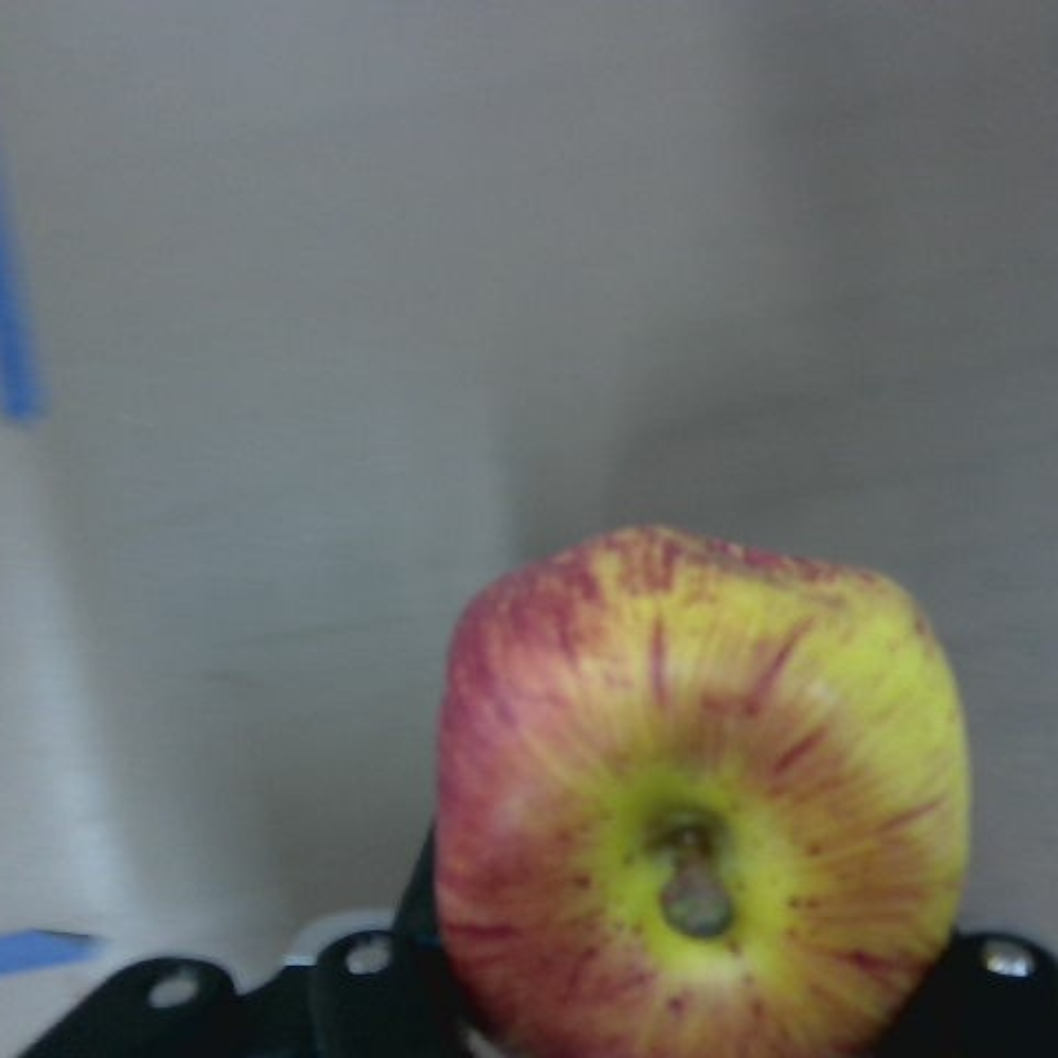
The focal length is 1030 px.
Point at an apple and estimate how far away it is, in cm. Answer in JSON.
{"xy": [702, 827], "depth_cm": 10.6}
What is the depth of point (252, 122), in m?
0.194
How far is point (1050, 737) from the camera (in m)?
0.215
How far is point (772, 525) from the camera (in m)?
0.206
